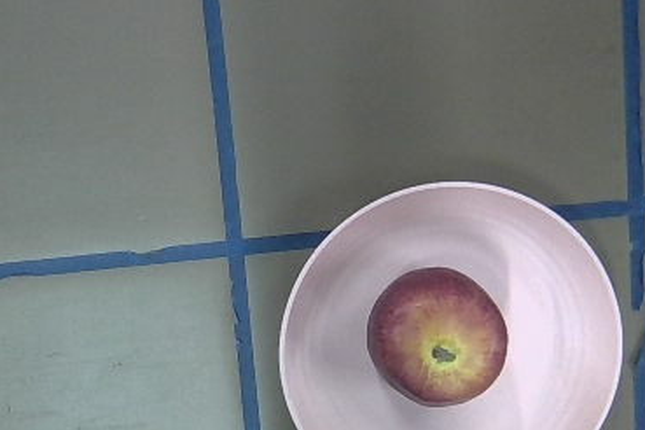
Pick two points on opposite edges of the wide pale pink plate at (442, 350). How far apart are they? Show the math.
Actual span ~ 19.7 cm
Endpoints: (280, 350), (621, 350)
Span in pixels = 621 - 280 = 341 px
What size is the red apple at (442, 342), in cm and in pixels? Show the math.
Actual span ~ 7.4 cm
Endpoints: (388, 288), (487, 387)
Span in pixels = sqrt((487 - 388)**2 + (387 - 288)**2) = 140 px
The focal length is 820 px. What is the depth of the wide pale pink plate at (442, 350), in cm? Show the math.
Distance = focal length * actual span / span in pixels = 820 * 19.7 / 341 = 47.4 cm
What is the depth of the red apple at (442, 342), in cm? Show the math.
Distance = focal length * actual span / span in pixels = 820 * 7.4 / 140 = 43.3 cm
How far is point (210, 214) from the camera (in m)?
0.494
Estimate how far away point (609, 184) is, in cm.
48.4
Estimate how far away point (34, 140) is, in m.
0.491
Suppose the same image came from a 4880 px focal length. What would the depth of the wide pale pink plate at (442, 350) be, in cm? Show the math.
Distance = focal length * actual span / span in pixels = 4880 * 19.7 / 341 = 281.9 cm
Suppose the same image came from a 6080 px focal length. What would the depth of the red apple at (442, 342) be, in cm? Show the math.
Distance = focal length * actual span / span in pixels = 6080 * 7.4 / 140 = 321.4 cm
